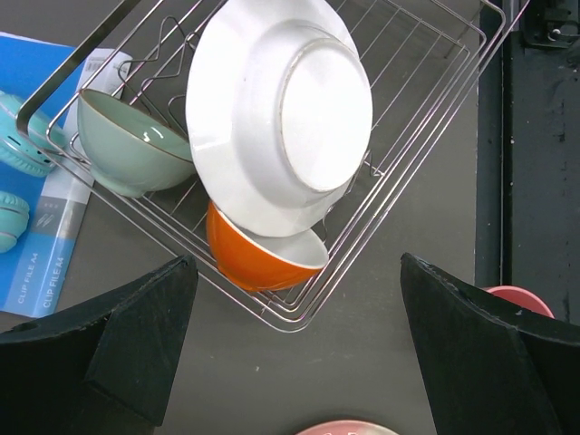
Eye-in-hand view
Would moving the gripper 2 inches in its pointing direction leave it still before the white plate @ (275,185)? Yes
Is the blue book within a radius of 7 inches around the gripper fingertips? No
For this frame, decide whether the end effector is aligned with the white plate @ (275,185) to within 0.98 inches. No
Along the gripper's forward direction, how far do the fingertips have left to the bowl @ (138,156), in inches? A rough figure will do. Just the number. 5
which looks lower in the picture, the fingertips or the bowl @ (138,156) The fingertips
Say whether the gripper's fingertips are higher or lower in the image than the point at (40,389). Higher
